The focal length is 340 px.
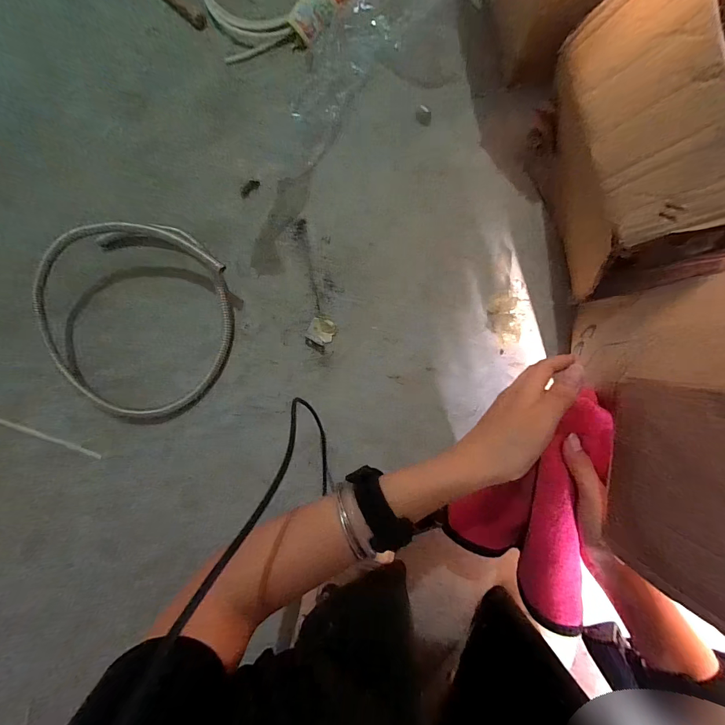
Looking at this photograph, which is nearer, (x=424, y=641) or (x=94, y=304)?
(x=424, y=641)

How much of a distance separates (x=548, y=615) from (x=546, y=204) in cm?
48.7

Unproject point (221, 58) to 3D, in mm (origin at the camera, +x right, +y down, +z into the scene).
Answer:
(-234, -504, 562)

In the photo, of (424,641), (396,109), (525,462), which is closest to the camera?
(525,462)

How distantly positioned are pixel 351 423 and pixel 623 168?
41.3cm

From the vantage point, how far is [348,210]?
52.4 centimetres

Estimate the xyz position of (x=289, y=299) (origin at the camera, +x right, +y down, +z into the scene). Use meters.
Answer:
(-0.113, -0.098, 0.526)

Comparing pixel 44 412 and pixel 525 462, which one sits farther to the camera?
pixel 44 412

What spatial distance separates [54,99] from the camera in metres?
0.61

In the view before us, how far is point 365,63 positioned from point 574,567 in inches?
27.70

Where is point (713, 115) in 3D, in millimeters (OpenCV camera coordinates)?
(286, -201, 275)

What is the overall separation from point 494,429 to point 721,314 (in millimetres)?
170

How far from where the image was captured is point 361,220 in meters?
0.52

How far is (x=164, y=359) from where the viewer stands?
551 mm

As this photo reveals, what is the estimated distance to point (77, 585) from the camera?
21.06 inches

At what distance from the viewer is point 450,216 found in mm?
509

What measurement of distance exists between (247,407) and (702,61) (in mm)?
613

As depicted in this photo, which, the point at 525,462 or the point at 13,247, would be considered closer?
the point at 525,462

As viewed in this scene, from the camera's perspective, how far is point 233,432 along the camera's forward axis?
0.52 meters

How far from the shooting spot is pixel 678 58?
0.974ft

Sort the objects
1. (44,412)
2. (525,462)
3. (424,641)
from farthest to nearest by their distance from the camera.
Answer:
(44,412), (424,641), (525,462)

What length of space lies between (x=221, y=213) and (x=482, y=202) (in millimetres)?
406

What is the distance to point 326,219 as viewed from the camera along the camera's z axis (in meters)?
0.52
